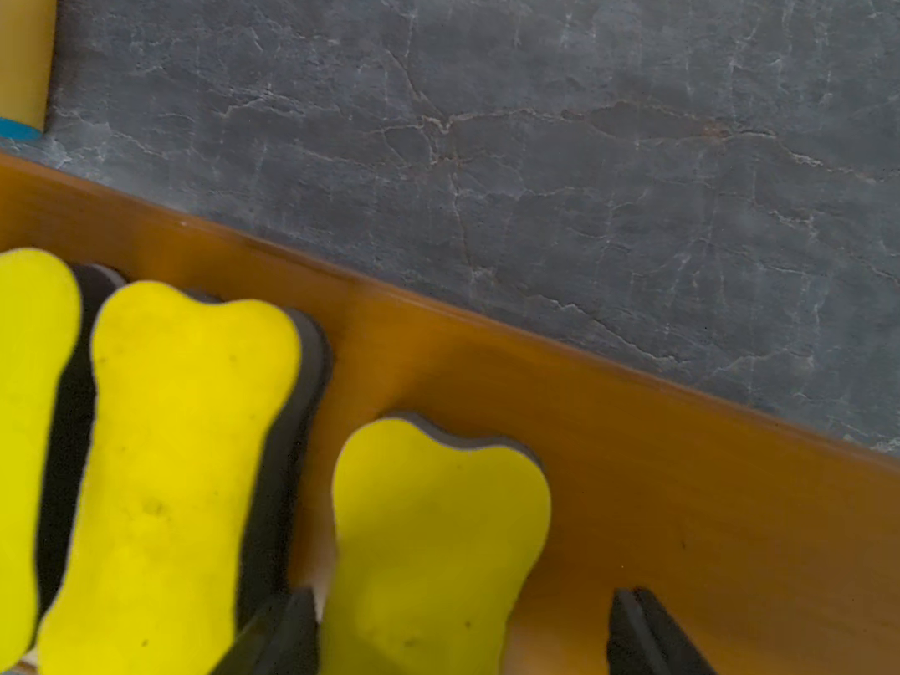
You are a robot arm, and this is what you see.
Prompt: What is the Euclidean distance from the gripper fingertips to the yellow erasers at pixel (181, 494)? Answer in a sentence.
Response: The yellow erasers at pixel (181, 494) lies roughly 53 millimeters from the fingertips.

